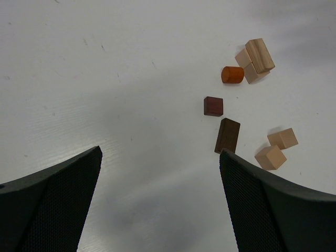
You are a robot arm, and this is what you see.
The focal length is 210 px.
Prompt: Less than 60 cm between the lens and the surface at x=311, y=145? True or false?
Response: true

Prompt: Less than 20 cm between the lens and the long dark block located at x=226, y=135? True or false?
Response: false

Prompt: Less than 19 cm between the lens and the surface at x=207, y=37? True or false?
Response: false

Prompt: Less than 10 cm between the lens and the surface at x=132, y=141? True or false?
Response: false

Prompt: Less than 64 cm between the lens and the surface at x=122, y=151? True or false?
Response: true

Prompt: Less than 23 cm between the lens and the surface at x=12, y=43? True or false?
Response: false

